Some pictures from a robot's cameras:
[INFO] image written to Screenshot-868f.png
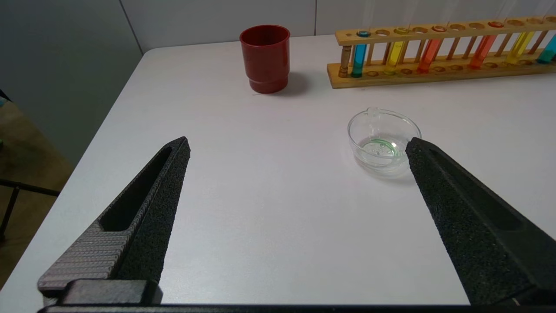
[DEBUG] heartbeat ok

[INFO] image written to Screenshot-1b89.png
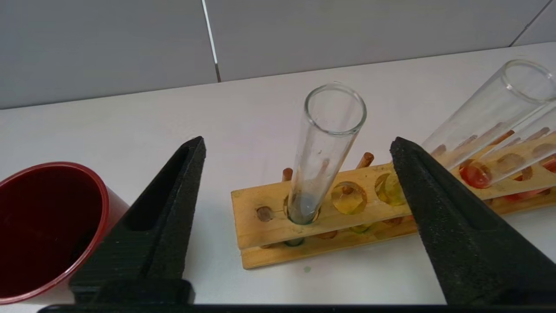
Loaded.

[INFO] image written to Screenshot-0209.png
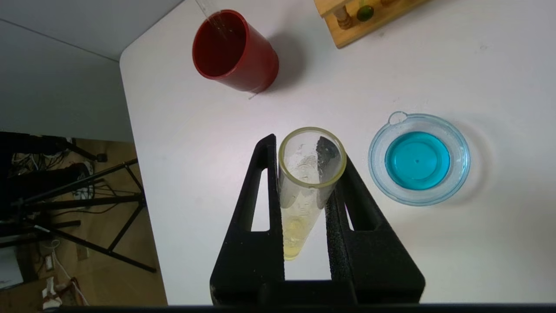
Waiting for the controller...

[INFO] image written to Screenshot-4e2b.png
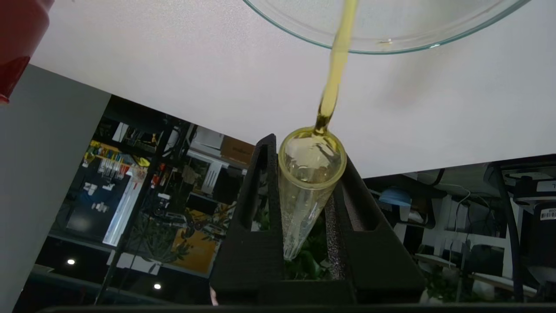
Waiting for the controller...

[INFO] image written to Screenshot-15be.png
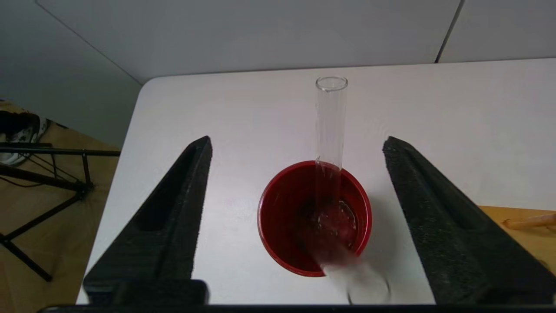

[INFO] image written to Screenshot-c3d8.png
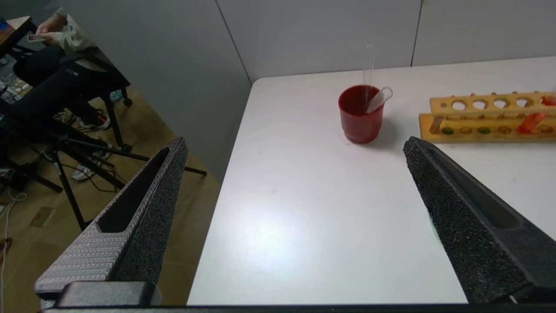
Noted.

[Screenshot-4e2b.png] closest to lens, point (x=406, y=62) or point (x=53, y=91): point (x=406, y=62)
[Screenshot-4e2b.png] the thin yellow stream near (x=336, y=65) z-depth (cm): 17.5
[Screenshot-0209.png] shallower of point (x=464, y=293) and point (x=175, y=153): point (x=464, y=293)
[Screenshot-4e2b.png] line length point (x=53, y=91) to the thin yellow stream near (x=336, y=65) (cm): 65.7
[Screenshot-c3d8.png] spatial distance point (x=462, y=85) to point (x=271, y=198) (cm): 46.4
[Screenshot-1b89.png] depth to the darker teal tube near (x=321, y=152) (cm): 9.8
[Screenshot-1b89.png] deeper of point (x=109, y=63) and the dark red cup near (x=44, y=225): point (x=109, y=63)
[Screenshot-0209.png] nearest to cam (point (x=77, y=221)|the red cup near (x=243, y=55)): red cup near (x=243, y=55)
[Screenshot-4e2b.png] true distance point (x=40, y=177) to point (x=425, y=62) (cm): 79.9
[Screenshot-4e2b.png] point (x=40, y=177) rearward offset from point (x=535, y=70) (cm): 50.4
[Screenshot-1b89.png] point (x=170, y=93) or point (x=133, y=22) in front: point (x=133, y=22)
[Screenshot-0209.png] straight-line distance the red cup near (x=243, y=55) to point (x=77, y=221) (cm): 222.8
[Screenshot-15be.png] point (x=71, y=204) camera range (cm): 136.5
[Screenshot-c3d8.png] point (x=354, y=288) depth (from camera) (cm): 42.4
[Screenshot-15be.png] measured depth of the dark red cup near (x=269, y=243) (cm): 20.3
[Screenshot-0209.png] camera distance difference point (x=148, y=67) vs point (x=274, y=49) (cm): 12.0
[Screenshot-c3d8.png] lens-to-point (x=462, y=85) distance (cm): 58.2
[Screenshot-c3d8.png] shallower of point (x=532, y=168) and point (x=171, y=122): point (x=532, y=168)
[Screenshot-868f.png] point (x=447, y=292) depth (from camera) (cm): 25.7
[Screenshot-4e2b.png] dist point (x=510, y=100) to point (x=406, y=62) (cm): 6.7
